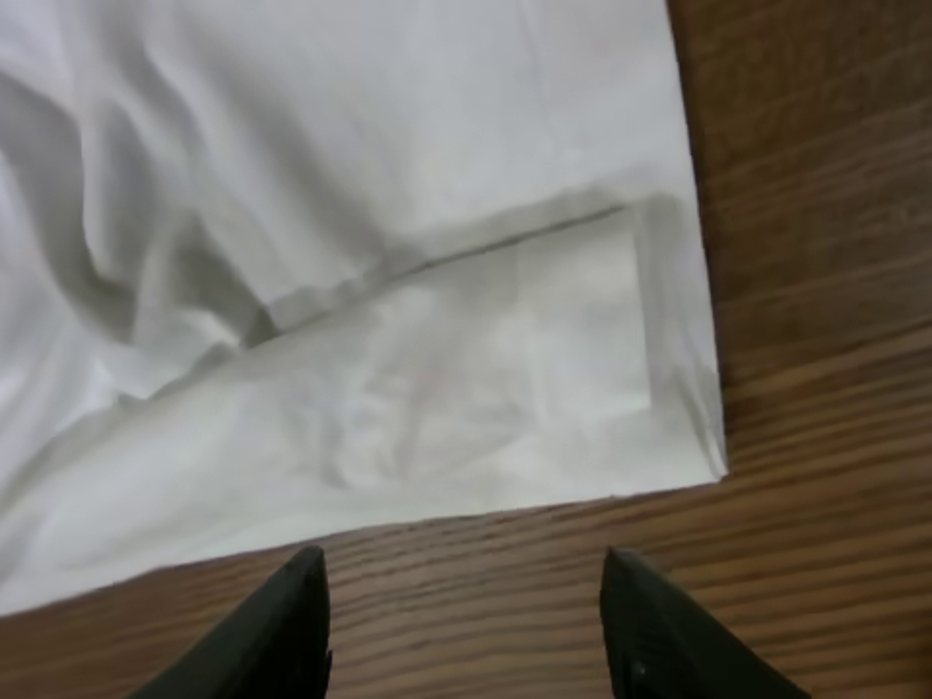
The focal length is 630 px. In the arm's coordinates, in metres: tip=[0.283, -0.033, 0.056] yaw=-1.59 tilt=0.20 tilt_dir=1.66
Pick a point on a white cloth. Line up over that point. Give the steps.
White cloth: pixel (288, 292)
Where the gripper would land: (532, 383)
Gap right in the image ~ -0.065 m
Gap up in the image ~ 0.015 m
Image right, in the arm's axes = (cos(yaw), sin(yaw)) = (cos(-1.59), sin(-1.59)) = (-0.019, -1.000)
Image up, in the arm's axes = (-sin(yaw), cos(yaw)) = (1.000, -0.019)
Move = gap right * image right + gap up * image up = -0.065 * (-0.019, -1.000) + 0.015 * (1.000, -0.019) = (0.016, 0.065) m
New position = tip + move = (0.283, -0.033) + (0.016, 0.065) = (0.299, 0.032) m
Distance to move = sqrt(0.016**2 + 0.065**2) = 0.067 m
Lined up before the move (within 0.02 m)? 0.067 >= 0.02, so no
